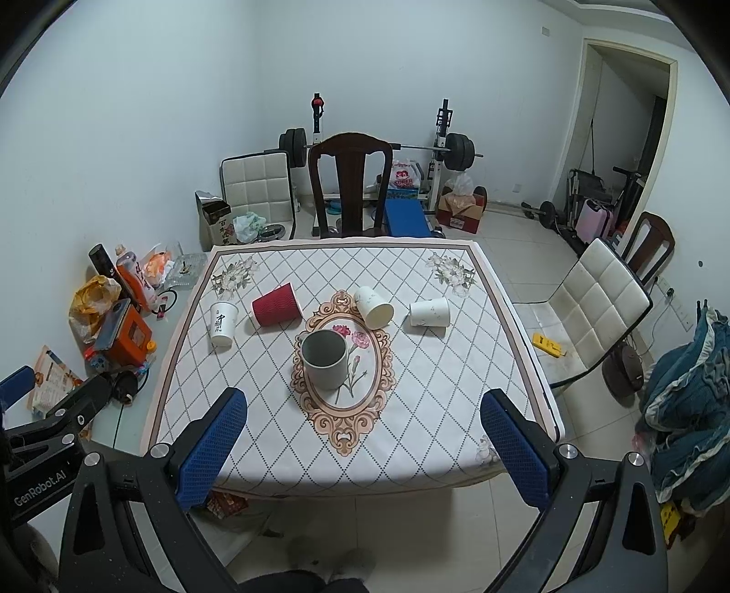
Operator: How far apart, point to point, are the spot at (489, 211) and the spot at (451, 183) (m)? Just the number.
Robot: 0.73
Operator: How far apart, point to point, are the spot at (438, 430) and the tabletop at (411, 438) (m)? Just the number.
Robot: 0.05
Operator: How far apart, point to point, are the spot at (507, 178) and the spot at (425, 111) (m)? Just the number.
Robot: 1.13
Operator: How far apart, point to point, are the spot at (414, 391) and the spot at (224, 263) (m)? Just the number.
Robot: 0.67
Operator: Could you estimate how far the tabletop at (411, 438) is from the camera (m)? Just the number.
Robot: 0.48
